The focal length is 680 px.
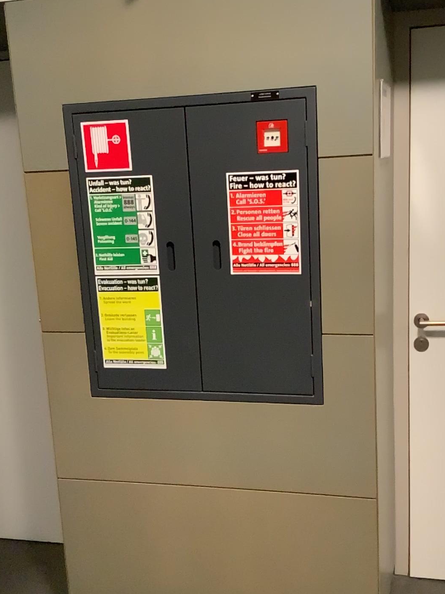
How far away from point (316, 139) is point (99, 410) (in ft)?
3.58

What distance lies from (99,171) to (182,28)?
475mm

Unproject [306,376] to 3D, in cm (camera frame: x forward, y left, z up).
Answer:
(201, -25, -23)

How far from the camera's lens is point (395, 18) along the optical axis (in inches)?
85.9

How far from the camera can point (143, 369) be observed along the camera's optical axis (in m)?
2.14

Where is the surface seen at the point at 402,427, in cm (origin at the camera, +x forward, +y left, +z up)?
(249, -66, -48)

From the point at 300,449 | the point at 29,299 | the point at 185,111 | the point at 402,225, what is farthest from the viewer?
the point at 29,299

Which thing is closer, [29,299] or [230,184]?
[230,184]

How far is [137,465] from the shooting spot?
2213mm

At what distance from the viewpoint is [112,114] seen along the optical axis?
197 centimetres

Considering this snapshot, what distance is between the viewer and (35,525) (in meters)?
2.97

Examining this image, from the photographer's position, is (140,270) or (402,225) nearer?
(140,270)

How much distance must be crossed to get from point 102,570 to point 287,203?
140 centimetres

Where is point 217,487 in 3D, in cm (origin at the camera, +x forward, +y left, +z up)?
(216, 2, -60)

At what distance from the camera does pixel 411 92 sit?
222cm

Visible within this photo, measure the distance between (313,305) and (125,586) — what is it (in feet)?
3.93

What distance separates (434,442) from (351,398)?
64cm

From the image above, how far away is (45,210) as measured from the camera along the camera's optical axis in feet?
6.71

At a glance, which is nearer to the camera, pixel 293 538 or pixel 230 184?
pixel 230 184

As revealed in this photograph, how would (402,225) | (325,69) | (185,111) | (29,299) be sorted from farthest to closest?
(29,299)
(402,225)
(185,111)
(325,69)

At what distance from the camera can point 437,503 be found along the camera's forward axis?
8.22 feet

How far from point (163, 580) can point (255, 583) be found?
0.32 meters

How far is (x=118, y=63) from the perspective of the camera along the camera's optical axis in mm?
1939
